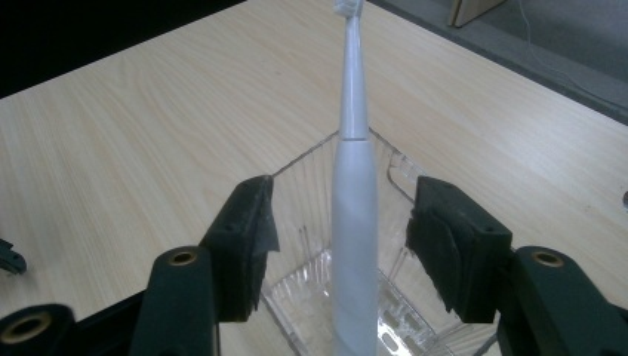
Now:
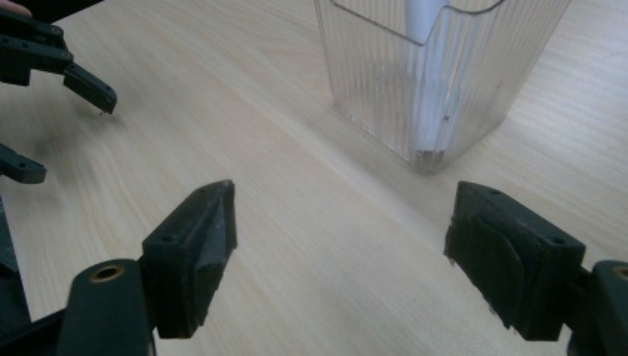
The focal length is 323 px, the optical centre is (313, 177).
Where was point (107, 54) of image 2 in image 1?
[38, 164]
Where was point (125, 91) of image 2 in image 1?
[47, 227]
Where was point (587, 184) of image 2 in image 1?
out of view
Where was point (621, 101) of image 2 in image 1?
hidden
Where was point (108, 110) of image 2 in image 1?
[19, 272]
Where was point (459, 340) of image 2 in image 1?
out of view
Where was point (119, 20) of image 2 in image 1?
[61, 112]
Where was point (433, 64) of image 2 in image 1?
out of view
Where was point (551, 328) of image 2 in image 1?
on the gripper
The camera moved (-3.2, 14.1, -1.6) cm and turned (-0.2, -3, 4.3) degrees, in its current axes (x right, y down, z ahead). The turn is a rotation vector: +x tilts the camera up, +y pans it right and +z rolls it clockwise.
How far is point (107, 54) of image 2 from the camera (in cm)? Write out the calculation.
Match in image 1: (38, 164)
Lens distortion: small
Without the rotation = (38, 164) rotated by (0.2, 3, -4.3) degrees = (66, 183)
Disparity in y = 183 - 54 = 129 px
Pixels from centre = 183 - 177 = 6 px
Depth = (focal length × move down - pixels from centre × move ahead) / disparity = (323 × 14.1 - 6 × (-1.6)) / 129 = (4554.3 - (-9.6)) / 129 = 4563.9 / 129 = 35.4 cm
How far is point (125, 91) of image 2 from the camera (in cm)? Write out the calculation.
Match in image 1: (47, 227)
Lens distortion: small
Without the rotation = (47, 227) rotated by (0.2, 3, -4.3) degrees = (79, 242)
Disparity in y = 242 - 91 = 151 px
Pixels from centre = 242 - 177 = 65 px
Depth = (focal length × move down - pixels from centre × move ahead) / disparity = (323 × 14.1 - 65 × (-1.6)) / 151 = (4554.3 - (-104)) / 151 = 4658.3 / 151 = 30.8 cm
